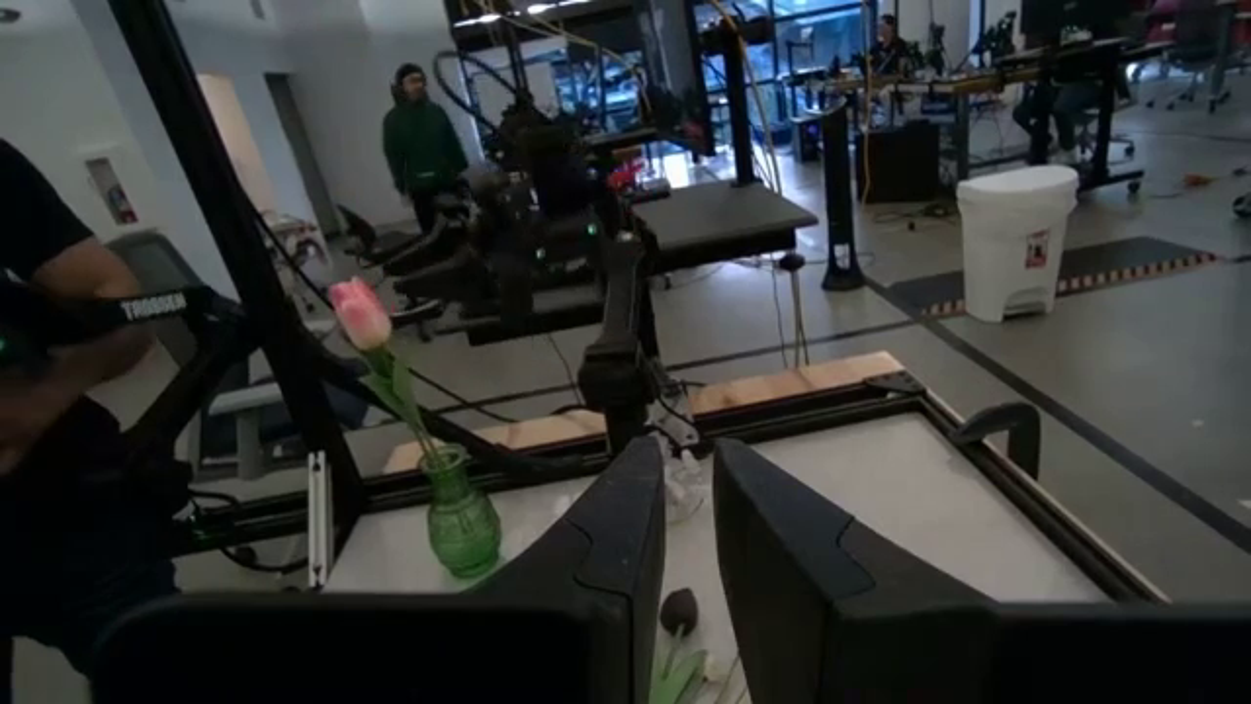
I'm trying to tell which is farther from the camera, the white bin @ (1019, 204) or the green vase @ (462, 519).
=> the white bin
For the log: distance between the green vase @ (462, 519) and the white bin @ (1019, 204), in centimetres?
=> about 279.1cm
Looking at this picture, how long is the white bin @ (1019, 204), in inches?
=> about 25.3in
